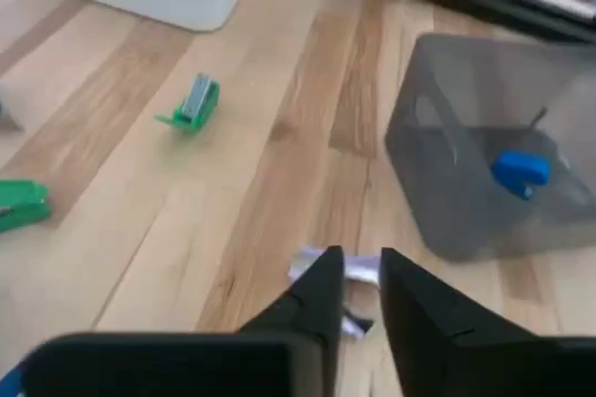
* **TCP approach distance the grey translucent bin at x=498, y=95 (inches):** 9
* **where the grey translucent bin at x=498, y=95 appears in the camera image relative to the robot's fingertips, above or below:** above
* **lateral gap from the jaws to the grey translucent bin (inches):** right: 5
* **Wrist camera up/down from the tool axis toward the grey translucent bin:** up
